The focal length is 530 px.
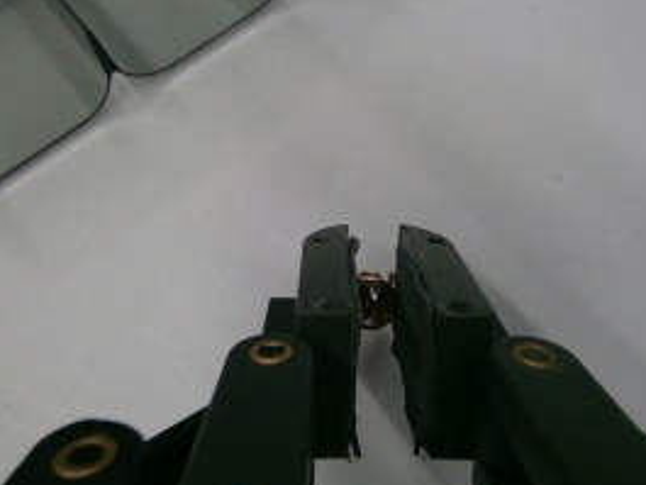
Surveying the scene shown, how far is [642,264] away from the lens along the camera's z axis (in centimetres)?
12.3

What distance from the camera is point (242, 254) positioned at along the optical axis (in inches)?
5.09

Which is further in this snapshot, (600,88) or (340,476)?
(600,88)

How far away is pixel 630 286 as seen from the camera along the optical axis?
12.1 centimetres

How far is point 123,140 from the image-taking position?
5.66 inches

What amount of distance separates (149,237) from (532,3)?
12.7 centimetres

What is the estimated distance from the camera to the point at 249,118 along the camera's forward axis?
0.144 metres

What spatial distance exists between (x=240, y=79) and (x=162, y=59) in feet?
0.074

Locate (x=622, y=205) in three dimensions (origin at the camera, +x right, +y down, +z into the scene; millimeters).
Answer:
(73, -9, 128)

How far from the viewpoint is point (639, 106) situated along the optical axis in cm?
13.9

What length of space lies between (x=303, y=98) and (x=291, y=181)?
0.085 ft

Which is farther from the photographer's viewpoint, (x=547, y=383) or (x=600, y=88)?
(x=600, y=88)

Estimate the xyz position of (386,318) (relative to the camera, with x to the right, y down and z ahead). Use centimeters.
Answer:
(1.1, 1.3, 9.3)

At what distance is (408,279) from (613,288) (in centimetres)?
6.3

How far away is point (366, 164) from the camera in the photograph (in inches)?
5.38

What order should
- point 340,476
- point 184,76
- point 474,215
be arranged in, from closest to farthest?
point 340,476 → point 474,215 → point 184,76

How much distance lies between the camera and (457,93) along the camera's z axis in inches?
5.64

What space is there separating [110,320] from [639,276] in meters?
0.123

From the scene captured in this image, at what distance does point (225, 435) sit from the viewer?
55 mm

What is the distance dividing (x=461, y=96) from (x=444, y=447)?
0.098 meters

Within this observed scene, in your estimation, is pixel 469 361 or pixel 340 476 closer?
pixel 469 361

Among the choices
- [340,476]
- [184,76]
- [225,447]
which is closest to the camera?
[225,447]

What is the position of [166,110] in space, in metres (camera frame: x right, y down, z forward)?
(-0.044, -0.037, 0.146)
